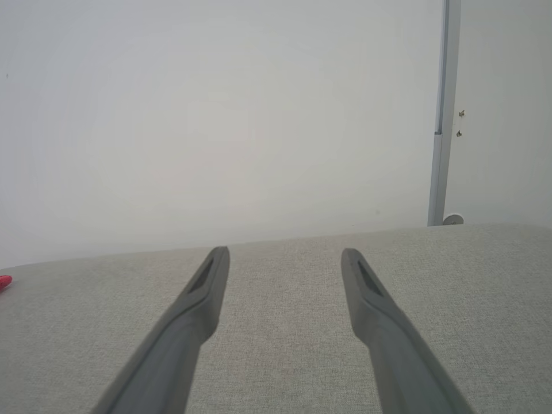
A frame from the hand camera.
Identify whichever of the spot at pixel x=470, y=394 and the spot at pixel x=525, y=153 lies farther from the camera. The spot at pixel x=525, y=153.
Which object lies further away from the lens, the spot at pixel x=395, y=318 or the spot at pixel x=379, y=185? The spot at pixel x=379, y=185.
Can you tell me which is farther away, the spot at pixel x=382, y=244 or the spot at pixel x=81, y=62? The spot at pixel x=81, y=62.
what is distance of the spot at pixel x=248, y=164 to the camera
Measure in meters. Around 0.561 metres.
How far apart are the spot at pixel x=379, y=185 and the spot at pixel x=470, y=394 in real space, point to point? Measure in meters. Around 0.407 metres.
